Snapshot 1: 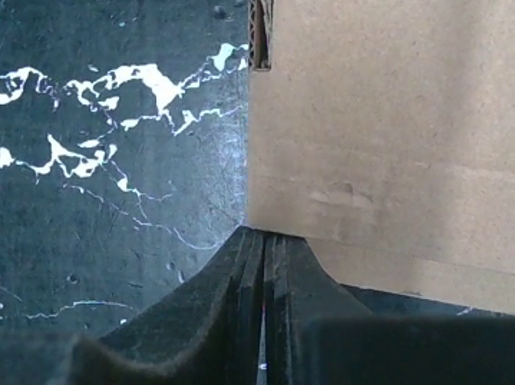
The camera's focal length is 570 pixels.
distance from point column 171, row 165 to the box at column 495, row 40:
3.8 in.
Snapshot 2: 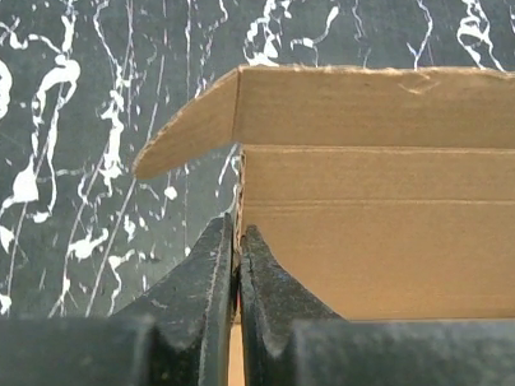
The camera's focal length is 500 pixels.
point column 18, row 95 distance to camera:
11.4 in.
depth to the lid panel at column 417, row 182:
6.1 in.
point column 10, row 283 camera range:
10.0 in.
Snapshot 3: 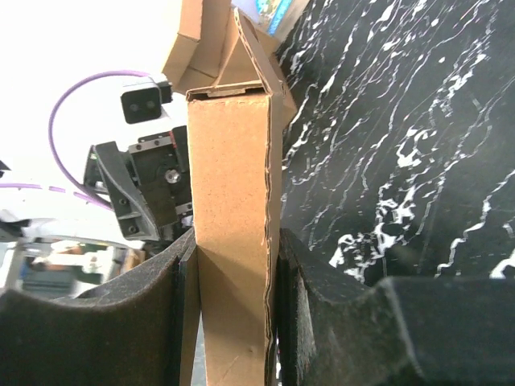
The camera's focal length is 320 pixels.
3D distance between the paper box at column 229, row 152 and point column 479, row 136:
9.9 in.
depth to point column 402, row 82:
13.5 in.
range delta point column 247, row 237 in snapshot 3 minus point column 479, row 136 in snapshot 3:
-5.9 in.
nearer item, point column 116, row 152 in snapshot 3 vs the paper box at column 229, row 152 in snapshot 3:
The paper box at column 229, row 152 in snapshot 3.
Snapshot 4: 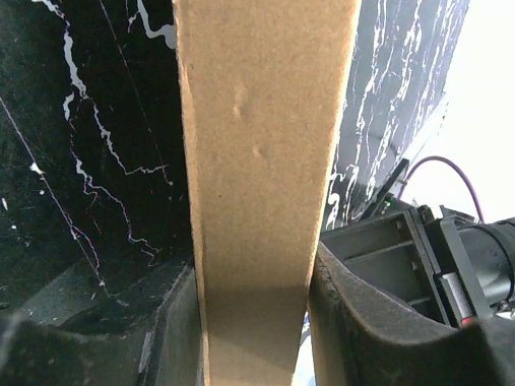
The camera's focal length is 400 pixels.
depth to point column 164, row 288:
3.7 in.
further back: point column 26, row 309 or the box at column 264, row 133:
Point column 26, row 309.
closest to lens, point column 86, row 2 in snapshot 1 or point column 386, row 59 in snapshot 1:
Point column 386, row 59 in snapshot 1.
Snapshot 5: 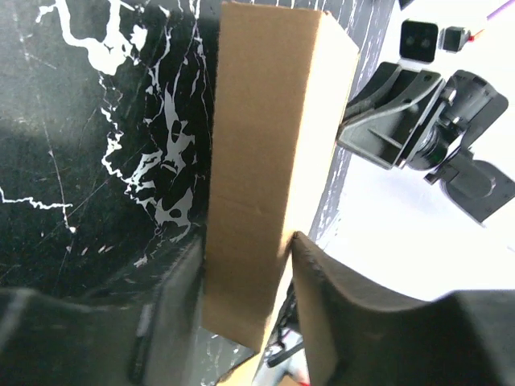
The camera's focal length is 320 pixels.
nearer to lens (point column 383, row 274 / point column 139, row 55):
Point column 139, row 55.
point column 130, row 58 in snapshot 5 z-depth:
4.2 in.
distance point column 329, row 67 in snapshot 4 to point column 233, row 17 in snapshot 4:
0.8 in.
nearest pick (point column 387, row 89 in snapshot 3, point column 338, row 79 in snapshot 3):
Point column 387, row 89 in snapshot 3.
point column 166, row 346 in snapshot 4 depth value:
3.0 in.
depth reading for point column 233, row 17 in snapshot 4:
2.7 in.
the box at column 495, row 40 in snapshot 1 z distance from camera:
4.1 in.
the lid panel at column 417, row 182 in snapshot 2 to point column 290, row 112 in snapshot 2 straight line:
2.0 in.
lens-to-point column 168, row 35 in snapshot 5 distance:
4.6 in.
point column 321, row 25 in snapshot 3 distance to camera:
19.9 in.
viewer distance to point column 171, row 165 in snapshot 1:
6.6 in.
